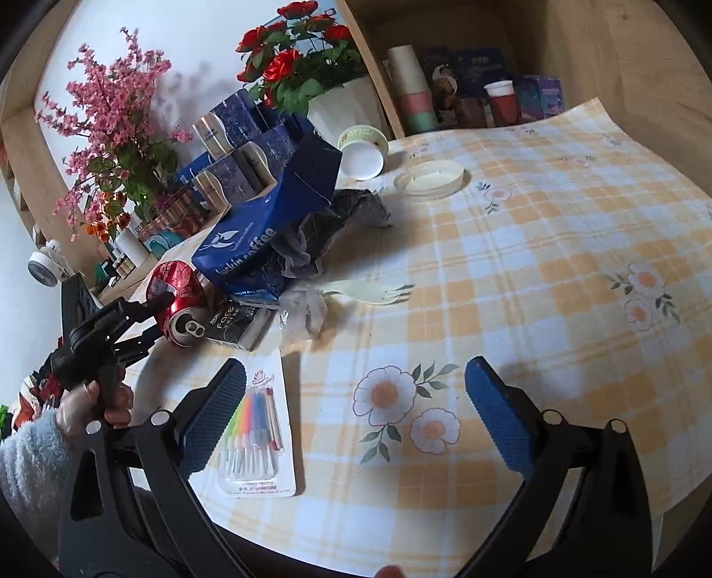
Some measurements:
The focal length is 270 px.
What's nearer the camera in this picture, the blue Luckin Coffee paper bag near (267,222) or the dark small box near (236,325)?
Answer:
The blue Luckin Coffee paper bag, it seems.
depth of pixel (445,182)
Answer:
The depth is 12.5 inches.
Tell me which of the paper cup near (363,149) and the pale plastic fork near (374,291) is more distant from the lens.
Answer:
the paper cup
how far away is pixel (275,385) from the camera in this shot
Answer:
I'd say 7.2 inches.
i need the depth for the table near (556,276)
Answer:
It's roughly 6.3 inches from the lens.
I want to know how far pixel (445,182) is from the blue Luckin Coffee paper bag near (267,222).
Answer:
~9.3 inches
Find the distance between pixel (310,326) and the camera.
Answer:
8.0 inches.
